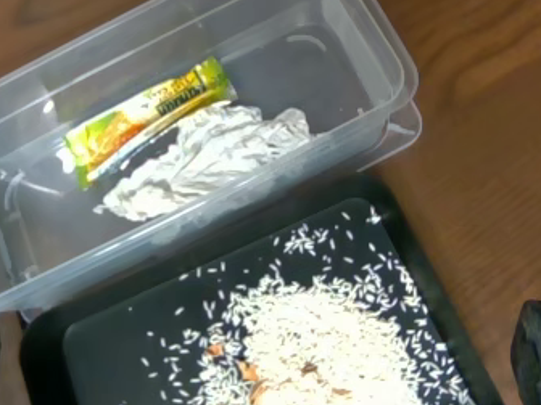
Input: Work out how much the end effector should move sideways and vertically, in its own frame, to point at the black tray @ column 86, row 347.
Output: Left 11.8cm, then down 21.2cm
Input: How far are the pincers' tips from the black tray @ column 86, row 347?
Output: Approximately 32.2cm
